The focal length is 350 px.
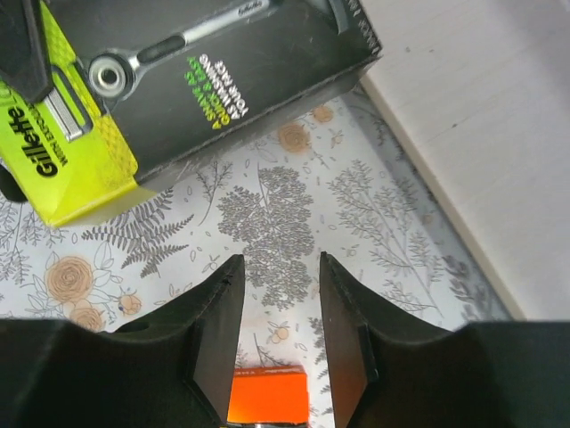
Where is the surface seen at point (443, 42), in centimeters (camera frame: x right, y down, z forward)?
(13.5, -14.9, 29.5)

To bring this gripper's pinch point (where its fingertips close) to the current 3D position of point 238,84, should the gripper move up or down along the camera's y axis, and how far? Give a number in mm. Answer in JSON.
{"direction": "up", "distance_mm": 81}

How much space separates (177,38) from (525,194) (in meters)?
0.281

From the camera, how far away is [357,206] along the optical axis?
336mm

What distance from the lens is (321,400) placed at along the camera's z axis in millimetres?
308

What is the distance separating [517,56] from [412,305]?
0.237 meters

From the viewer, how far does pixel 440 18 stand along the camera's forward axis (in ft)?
0.978

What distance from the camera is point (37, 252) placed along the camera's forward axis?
30.5 cm

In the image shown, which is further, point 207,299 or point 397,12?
point 397,12

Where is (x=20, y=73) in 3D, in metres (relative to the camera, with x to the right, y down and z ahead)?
(-0.113, -0.062, 0.148)

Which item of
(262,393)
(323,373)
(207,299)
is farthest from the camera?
(323,373)

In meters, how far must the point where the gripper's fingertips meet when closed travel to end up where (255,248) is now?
0.175

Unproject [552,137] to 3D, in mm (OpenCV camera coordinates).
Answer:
(225, -67, 291)

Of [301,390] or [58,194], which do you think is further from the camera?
[301,390]

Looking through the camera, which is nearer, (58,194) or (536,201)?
(58,194)

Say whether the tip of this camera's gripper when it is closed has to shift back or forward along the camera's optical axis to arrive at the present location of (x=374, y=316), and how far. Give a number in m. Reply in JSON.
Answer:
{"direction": "back", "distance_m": 0.067}

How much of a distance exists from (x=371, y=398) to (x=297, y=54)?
0.494 feet

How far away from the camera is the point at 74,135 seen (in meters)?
0.156

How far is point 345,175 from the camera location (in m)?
0.339

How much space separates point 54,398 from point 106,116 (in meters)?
0.151

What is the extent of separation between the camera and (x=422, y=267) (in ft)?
1.091

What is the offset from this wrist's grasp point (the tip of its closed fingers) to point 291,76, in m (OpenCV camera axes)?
(0.004, -0.086, 0.016)

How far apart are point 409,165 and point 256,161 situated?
15.1 centimetres

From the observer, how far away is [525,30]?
303 millimetres

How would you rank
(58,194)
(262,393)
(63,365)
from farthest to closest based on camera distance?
(262,393) → (58,194) → (63,365)

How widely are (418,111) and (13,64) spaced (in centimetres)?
26.3

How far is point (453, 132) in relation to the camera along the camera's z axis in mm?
284
